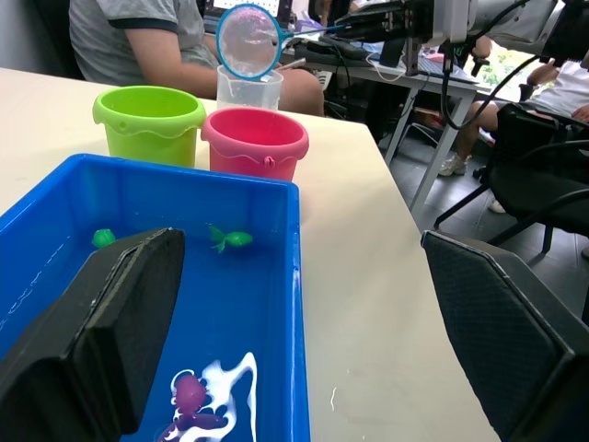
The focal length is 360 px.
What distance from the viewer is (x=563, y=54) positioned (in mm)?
366

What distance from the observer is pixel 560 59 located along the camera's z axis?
37.3 centimetres

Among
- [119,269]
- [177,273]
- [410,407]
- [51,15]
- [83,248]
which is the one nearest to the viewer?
[119,269]

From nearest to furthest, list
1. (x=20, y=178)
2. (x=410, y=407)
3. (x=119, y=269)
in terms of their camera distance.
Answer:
(x=119, y=269)
(x=410, y=407)
(x=20, y=178)

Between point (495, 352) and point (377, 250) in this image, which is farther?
point (377, 250)

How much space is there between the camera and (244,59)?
0.51m

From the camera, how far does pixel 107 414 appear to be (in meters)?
0.06

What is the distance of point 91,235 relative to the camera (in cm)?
32.1

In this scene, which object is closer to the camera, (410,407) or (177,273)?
(177,273)

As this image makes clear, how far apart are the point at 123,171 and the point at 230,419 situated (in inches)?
8.82

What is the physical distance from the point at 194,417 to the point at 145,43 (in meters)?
0.85

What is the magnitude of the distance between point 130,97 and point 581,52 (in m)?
0.49

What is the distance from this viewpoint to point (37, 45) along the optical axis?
0.83m

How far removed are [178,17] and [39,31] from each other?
0.32 m

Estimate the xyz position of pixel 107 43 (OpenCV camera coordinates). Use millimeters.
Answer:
(-445, -429, 869)

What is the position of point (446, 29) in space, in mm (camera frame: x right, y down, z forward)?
(154, -189, 354)

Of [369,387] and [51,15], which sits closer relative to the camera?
[369,387]

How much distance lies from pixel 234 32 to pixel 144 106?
0.524 feet

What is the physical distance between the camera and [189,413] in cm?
20.8

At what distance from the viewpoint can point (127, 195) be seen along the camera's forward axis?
328 mm

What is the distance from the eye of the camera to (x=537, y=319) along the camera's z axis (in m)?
0.06

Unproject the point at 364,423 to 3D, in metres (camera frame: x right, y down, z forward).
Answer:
(0.047, 0.130, 0.231)

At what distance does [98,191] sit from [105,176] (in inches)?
0.62
